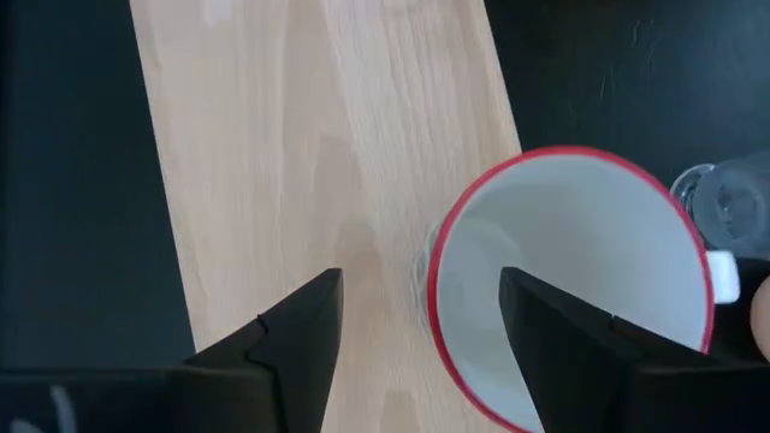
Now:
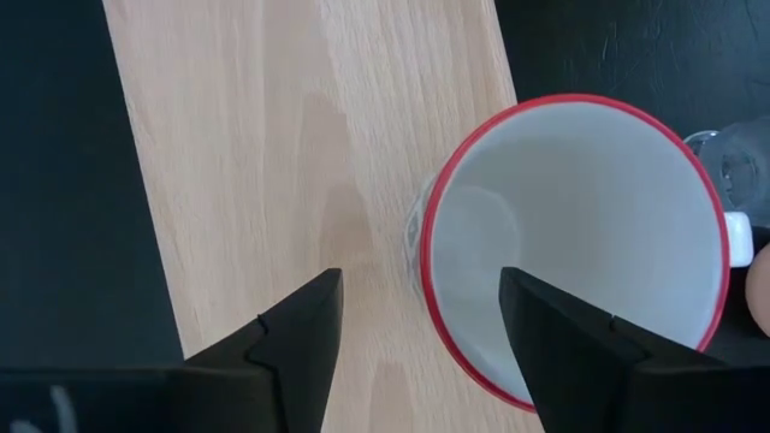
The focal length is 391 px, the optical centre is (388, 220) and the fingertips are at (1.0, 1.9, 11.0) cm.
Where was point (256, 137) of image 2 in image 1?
[275, 175]
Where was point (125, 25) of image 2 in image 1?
[159, 73]
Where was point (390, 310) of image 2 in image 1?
[399, 340]
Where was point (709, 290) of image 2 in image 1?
[697, 313]
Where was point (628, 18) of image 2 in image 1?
[625, 62]
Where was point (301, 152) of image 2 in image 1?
[316, 189]
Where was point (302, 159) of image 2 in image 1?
[317, 195]
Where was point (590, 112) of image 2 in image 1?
[582, 163]
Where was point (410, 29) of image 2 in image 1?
[419, 76]
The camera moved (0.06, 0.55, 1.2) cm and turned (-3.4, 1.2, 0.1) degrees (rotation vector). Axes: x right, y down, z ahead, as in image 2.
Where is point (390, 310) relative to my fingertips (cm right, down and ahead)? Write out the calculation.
Same point in image 1: (399, 340)
Lens distortion: small
Corrected for the turn = (399, 340) rotated by (3.4, -1.2, -0.1) degrees = (391, 315)
Parallax in y = 315 - 310 = 5 px, too small to triangulate
Depth: about 20.1 cm
Right of the camera = (x - centre x) * depth / focal length = (390 - 388) * 20.1 / 391 = 0.1 cm
Down from the camera = (y - centre y) * depth / focal length = (310 - 220) * 20.1 / 391 = 4.6 cm
Offset = (right, down, depth) - fingertips = (0.1, 4.6, 20.1) - (1.0, 1.9, 11.0) = (-0.9, 2.7, 9.1) cm
Is that point where the fingertips would close? no
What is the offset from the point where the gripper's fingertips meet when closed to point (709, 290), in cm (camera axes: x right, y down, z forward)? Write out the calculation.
Same point in image 1: (697, 313)
Lens distortion: small
Corrected for the turn = (697, 313) rotated by (3.4, -1.2, -0.1) degrees = (680, 287)
Parallax in x = 680 - 709 = -29 px
Pixels from centre = 680 - 388 = 292 px
Depth = (focal length * move right - pixels from centre * move ahead) / parallax = (391 * 0.06 - 292 * 1.2) / (-29) = (23.46 - 350.4) / (-29) = -326.94 / (-29) = 11.3 cm
Right of the camera = (x - centre x) * depth / focal length = (709 - 388) * 11.3 / 391 = 9.3 cm
Down from the camera = (y - centre y) * depth / focal length = (290 - 220) * 11.3 / 391 = 2.0 cm
Offset = (right, down, depth) - fingertips = (9.3, 2.0, 11.3) - (1.0, 1.9, 11.0) = (8.3, 0.1, 0.3) cm
Is that point where the fingertips would close? no
